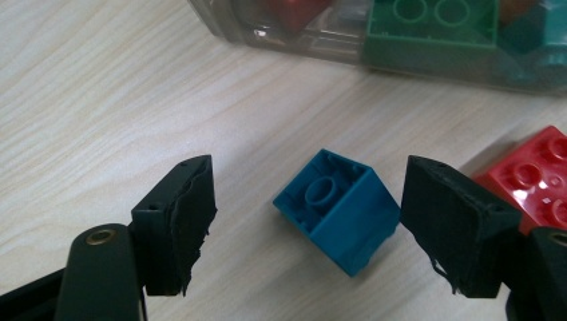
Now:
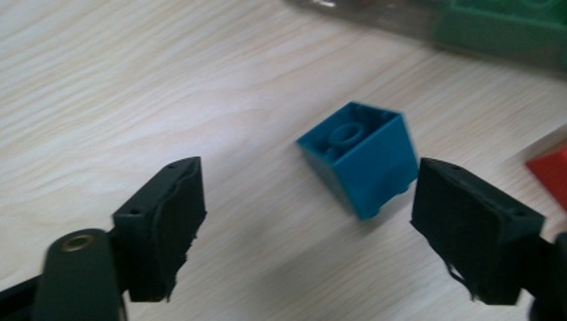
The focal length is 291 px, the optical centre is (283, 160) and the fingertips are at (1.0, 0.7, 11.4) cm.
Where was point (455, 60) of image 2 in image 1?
[389, 80]
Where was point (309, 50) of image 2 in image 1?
[244, 84]
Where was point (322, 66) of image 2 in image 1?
[258, 99]
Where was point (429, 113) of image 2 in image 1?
[366, 137]
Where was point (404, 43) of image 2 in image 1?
[338, 67]
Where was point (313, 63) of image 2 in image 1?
[249, 97]
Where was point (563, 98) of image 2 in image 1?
[499, 109]
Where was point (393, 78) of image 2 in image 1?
[329, 104]
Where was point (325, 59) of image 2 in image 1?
[261, 92]
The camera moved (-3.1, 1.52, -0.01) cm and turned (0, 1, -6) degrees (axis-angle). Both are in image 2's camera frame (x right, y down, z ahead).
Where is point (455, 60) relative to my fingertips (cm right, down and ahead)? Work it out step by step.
Match in image 1: (389, 80)
Lens distortion: small
With the camera's turn undone = (389, 80) rotated by (0, -1, 6) degrees = (391, 92)
Parallax in x = 391 - 455 = -64 px
Pixels from centre = 391 - 283 = 108 px
Depth = (focal length * move right - pixels from centre * move ahead) / parallax = (291 * (-3.1) - 108 * (-0.01)) / (-64) = (-902.1 - (-1.08)) / (-64) = -901.02 / (-64) = 14.1 cm
Right of the camera = (x - centre x) * depth / focal length = (455 - 283) * 14.1 / 291 = 8.3 cm
Down from the camera = (y - centre y) * depth / focal length = (60 - 160) * 14.1 / 291 = -4.8 cm
Offset = (right, down, depth) - fingertips = (8.3, -4.8, 14.1) - (1.0, 0.7, 11.4) = (7.3, -5.5, 2.7) cm
Would closing now pinch that exact spot? no
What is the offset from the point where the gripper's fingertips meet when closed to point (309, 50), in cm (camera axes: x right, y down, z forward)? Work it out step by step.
Match in image 1: (244, 84)
Lens distortion: small
With the camera's turn undone = (244, 84) rotated by (0, -1, 6) degrees = (247, 80)
Parallax in x = 247 - 309 = -62 px
Pixels from centre = 247 - 283 = -36 px
Depth = (focal length * move right - pixels from centre * move ahead) / parallax = (291 * (-3.1) - (-36) * (-0.01)) / (-62) = (-902.1 - 0.36) / (-62) = -902.46 / (-62) = 14.6 cm
Right of the camera = (x - centre x) * depth / focal length = (309 - 283) * 14.6 / 291 = 1.3 cm
Down from the camera = (y - centre y) * depth / focal length = (50 - 160) * 14.6 / 291 = -5.5 cm
Offset = (right, down, depth) - fingertips = (1.3, -5.5, 14.6) - (1.0, 0.7, 11.4) = (0.3, -6.2, 3.2) cm
Would closing now pinch that exact spot? no
